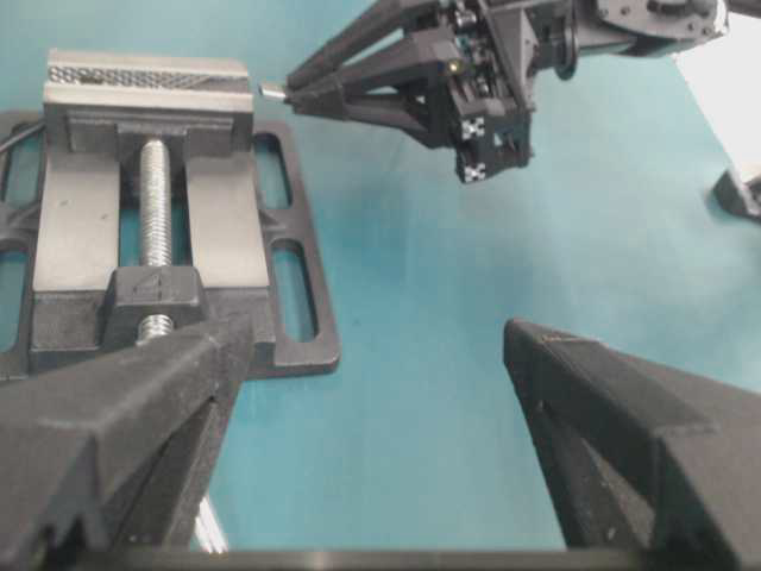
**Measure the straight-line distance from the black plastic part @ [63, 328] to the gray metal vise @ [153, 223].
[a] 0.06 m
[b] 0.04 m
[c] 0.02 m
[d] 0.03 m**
a

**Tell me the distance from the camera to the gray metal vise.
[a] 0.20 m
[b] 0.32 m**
b

